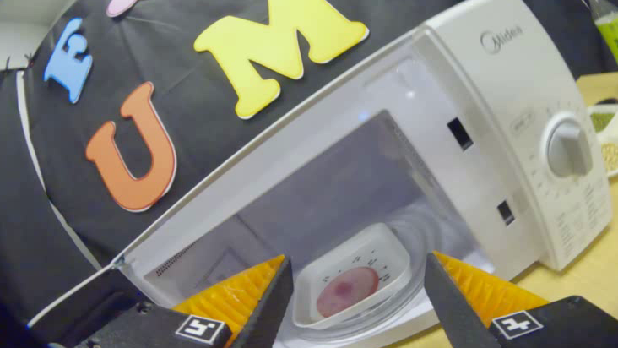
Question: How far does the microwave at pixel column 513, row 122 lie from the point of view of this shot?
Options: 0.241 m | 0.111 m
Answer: 0.111 m

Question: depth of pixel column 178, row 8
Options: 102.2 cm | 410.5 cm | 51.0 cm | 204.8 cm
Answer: 51.0 cm

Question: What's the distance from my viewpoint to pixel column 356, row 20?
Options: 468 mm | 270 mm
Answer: 468 mm

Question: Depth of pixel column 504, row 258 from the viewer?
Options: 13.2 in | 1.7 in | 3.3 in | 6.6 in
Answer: 6.6 in

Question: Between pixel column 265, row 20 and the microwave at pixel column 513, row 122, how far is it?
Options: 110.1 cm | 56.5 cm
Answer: 56.5 cm

